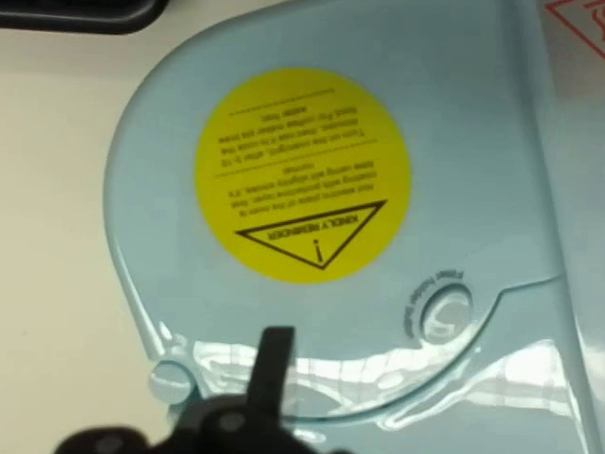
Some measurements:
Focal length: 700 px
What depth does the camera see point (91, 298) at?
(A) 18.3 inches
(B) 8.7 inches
(A) 18.3 inches
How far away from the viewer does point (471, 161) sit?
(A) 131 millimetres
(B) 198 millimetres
(B) 198 millimetres
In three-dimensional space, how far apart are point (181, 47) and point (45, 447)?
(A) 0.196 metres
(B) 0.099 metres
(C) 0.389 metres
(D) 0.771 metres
(C) 0.389 metres
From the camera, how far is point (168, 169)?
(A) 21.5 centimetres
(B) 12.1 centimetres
(A) 21.5 centimetres
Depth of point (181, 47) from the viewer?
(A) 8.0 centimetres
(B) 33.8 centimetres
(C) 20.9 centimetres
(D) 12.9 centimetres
(C) 20.9 centimetres
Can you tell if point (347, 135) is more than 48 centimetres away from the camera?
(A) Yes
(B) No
(B) No
